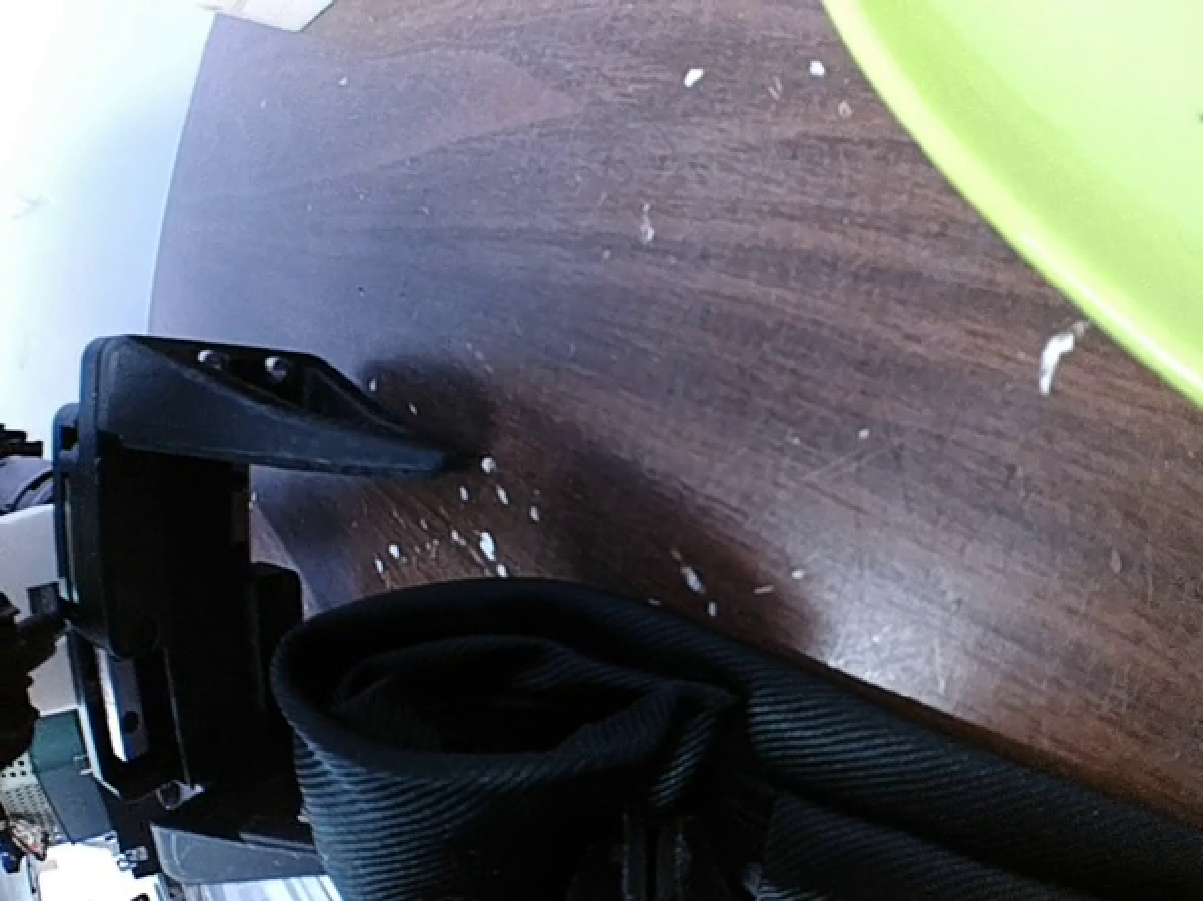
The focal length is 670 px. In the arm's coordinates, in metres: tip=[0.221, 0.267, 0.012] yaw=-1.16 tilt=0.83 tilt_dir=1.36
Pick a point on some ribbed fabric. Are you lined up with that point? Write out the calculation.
Ribbed fabric: at (542, 761)
Spot straight below the gripper: (652, 828)
Gap right in the picture: about 0.003 m
Gap up in the picture: about 0.019 m
Picture right, in the arm's axes = (cos(yaw), sin(yaw)) = (cos(-1.16), sin(-1.16)) = (0.399, -0.917)
Picture up, in the arm's axes = (-sin(yaw), cos(yaw)) = (0.917, 0.399)
Move = gap right * picture right + gap up * picture up = 0.003 * (0.399, -0.917) + 0.019 * (0.917, 0.399) = (0.019, 0.005) m
Goal = tip + move = (0.221, 0.267) + (0.019, 0.005) = (0.240, 0.272) m
Distance to move = sqrt(0.019^2 + 0.005^2) = 0.01965 m
Lined up (within 0.02 m)? 0.01965 < 0.02, so yes
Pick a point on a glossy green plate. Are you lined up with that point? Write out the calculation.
Glossy green plate: at (1099, 127)
Spot straight below the gripper: (652, 828)
Gap right in the picture: about 0.064 m
Gap up in the picture: about 0.084 m
Picture right, in the arm's axes = (cos(yaw), sin(yaw)) = (cos(-1.16), sin(-1.16)) = (0.399, -0.917)
Picture up, in the arm's axes = (-sin(yaw), cos(yaw)) = (0.917, 0.399)
Move = gap right * picture right + gap up * picture up = 0.064 * (0.399, -0.917) + 0.084 * (0.917, 0.399) = (0.103, -0.025) m
Goal = tip + move = (0.221, 0.267) + (0.103, -0.025) = (0.324, 0.242) m
Distance to move = sqrt(0.103^2 + (-0.025)^2) = 0.106 m
Lined up (within 0.02 m)? 0.106 >= 0.02, so no
